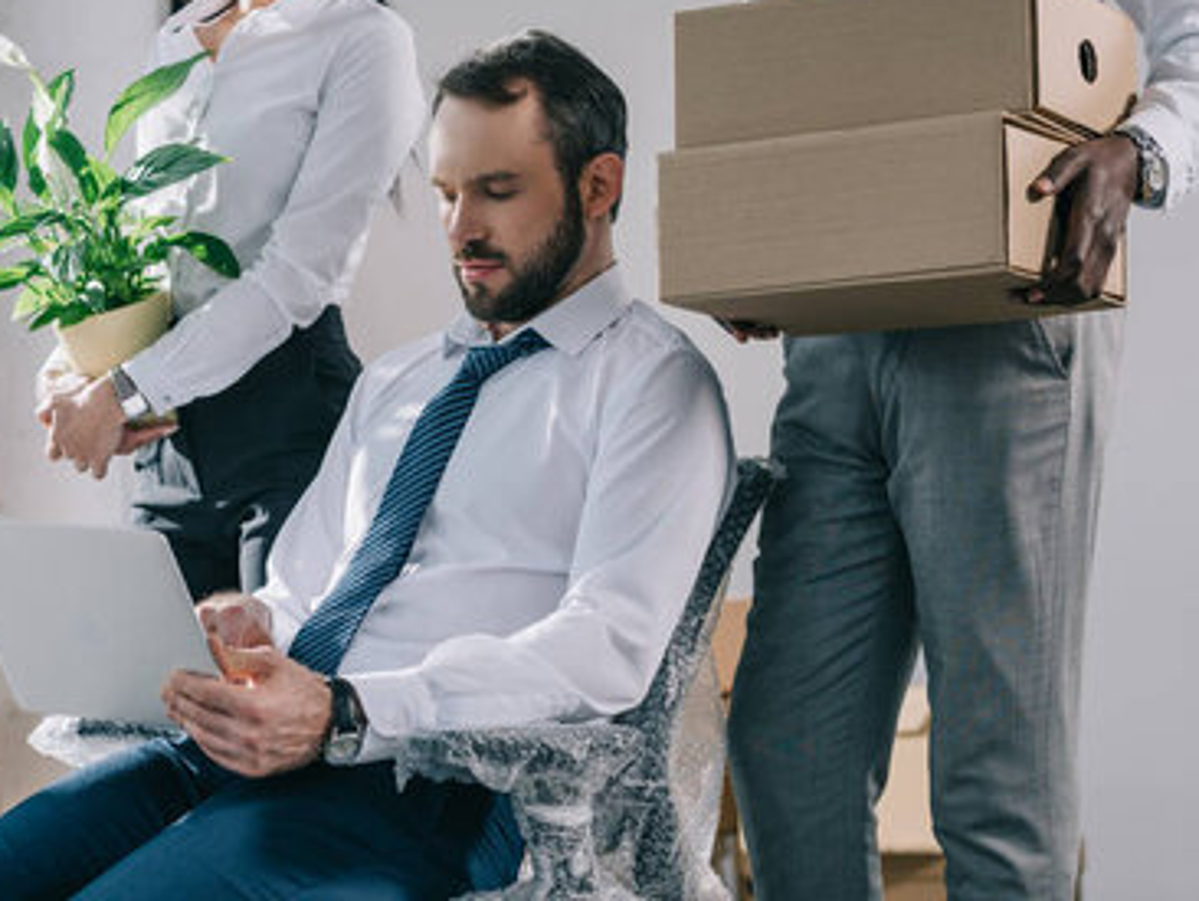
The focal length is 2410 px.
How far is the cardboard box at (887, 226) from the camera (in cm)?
191.7
